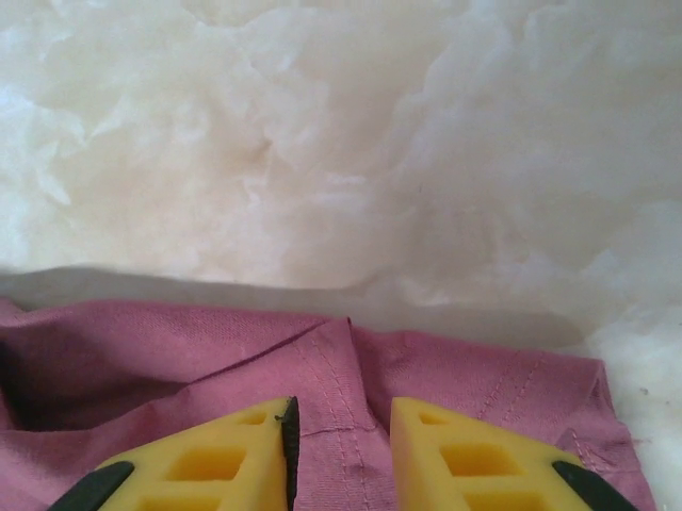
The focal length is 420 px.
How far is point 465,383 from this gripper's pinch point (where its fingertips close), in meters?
0.045

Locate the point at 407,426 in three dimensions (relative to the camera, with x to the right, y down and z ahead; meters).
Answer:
(0.012, 0.030, 0.075)

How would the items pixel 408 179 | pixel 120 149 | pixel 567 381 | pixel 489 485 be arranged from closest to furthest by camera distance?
pixel 489 485
pixel 567 381
pixel 408 179
pixel 120 149

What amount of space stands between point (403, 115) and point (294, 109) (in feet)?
0.122

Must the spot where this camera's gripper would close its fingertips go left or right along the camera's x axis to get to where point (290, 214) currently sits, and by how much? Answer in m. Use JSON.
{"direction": "left", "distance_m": 0.018}

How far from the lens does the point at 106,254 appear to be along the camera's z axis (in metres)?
0.160

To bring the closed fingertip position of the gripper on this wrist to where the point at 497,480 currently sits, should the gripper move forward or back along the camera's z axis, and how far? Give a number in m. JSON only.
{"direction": "back", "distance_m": 0.034}

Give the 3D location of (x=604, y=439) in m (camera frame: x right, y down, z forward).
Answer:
(0.073, 0.050, 0.115)

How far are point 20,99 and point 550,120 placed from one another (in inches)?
7.81

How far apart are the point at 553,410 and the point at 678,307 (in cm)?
4.8

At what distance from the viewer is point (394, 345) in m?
0.129

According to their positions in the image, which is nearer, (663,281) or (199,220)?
(663,281)

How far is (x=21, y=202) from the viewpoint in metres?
0.168

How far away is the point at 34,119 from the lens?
0.166m

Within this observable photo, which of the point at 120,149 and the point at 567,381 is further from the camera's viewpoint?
the point at 120,149

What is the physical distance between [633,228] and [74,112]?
201 mm

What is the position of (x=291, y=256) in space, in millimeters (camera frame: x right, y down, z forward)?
(-17, -1, 145)

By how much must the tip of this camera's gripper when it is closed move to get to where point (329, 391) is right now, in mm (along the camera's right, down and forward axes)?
(-4, 6, 38)

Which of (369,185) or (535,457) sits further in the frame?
(369,185)

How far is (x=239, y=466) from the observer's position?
6.8cm

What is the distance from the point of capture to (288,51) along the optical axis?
144 millimetres

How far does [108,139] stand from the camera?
159 millimetres

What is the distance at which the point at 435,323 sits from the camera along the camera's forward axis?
135 millimetres

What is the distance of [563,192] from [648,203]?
0.024m

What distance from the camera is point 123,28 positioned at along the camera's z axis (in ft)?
0.515

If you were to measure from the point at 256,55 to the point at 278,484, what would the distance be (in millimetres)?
134

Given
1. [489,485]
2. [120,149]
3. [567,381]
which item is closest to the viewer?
[489,485]
